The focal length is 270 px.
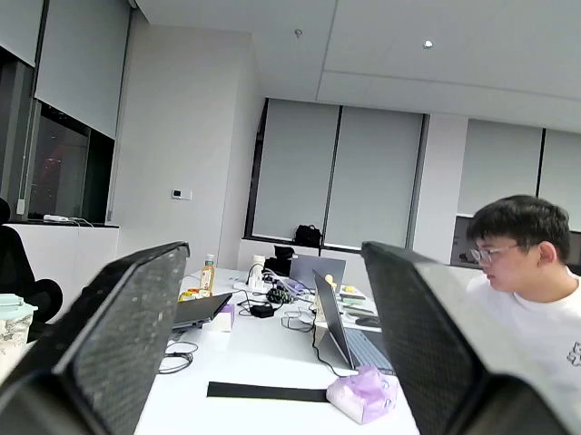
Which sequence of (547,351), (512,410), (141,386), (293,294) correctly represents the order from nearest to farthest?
1. (512,410)
2. (141,386)
3. (547,351)
4. (293,294)

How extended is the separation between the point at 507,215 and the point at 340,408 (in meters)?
0.598

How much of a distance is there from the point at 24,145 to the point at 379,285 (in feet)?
7.052

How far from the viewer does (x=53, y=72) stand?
64.00 inches

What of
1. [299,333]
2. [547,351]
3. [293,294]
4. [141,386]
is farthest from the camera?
[293,294]

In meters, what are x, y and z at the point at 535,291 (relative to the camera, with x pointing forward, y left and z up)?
(0.687, -0.634, -0.144)

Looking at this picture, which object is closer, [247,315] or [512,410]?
[512,410]

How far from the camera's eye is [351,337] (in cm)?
92.7

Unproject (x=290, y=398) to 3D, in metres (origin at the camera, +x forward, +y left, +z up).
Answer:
(0.576, -0.018, -0.344)

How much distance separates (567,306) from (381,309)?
2.892ft

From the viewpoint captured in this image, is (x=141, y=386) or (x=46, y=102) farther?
(x=46, y=102)

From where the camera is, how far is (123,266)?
0.236 feet

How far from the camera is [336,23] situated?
2006 millimetres

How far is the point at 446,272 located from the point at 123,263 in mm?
85

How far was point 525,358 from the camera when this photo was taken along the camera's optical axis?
0.165 feet

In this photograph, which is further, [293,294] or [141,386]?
[293,294]

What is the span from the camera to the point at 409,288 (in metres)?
0.073

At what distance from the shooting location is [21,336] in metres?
0.503

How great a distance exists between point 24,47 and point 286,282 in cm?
188.4

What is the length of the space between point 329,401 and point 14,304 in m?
0.645

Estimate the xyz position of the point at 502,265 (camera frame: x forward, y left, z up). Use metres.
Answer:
(0.699, -0.559, -0.082)

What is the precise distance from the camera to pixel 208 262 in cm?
126.3

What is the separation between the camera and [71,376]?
0.164ft
